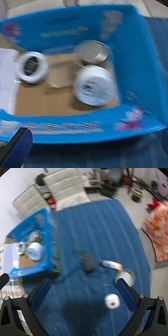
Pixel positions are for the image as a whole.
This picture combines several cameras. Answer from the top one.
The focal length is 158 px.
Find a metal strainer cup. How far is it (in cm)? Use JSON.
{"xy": [92, 52], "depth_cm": 30.6}
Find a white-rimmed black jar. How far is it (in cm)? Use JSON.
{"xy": [31, 67], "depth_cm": 33.0}
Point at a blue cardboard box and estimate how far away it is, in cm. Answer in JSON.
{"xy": [146, 66], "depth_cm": 26.1}
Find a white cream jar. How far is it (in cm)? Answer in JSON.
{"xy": [94, 88], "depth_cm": 28.4}
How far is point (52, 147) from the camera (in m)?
0.297
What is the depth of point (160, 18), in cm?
42.4
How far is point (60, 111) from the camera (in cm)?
32.4
